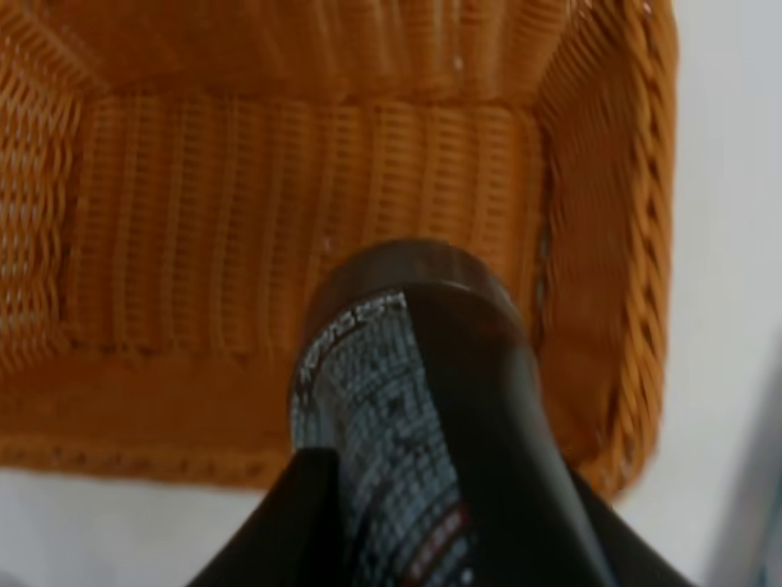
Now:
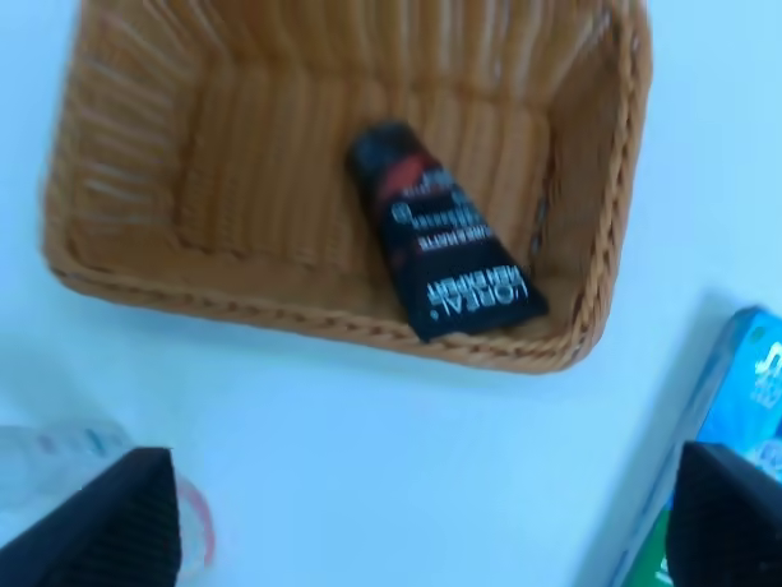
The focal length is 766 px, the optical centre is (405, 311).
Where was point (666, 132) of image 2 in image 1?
[699, 115]
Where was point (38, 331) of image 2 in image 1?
out of view
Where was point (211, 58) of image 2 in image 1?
[80, 95]
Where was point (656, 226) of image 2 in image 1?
[701, 246]
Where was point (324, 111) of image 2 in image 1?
[237, 146]
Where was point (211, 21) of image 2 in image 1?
[65, 47]
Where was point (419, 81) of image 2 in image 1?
[355, 90]
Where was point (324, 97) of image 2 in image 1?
[235, 127]
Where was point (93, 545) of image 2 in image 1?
on the gripper
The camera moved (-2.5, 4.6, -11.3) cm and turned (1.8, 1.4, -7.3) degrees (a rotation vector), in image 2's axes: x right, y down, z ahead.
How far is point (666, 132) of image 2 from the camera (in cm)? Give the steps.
Same point in image 1: (699, 115)
Lens distortion: small
Without the rotation = (699, 115) rotated by (-1.8, -1.4, 7.3) degrees = (696, 179)
Shift in y = 179 - 132 = 47 px
Pixels from centre = 179 - 311 = -132 px
Depth = (focal length * move down - pixels from centre * move ahead) / shift = (766 * 4.6 - (-132) * (-11.3)) / 47 = (3523.6 - 1491.6) / 47 = 2032 / 47 = 43.2 cm
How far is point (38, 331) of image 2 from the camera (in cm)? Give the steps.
Same point in image 1: out of view, so can't triangulate
Estimated depth ≈ 48.7 cm
